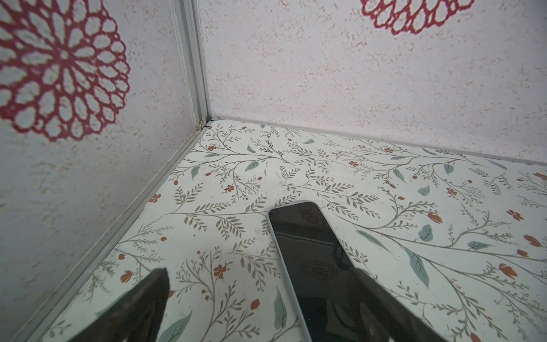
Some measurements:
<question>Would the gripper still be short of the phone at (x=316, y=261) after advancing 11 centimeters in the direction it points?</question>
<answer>no</answer>
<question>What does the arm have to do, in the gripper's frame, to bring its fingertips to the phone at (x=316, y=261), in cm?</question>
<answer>5.8 to the right, 8.2 down, 7.5 forward</answer>
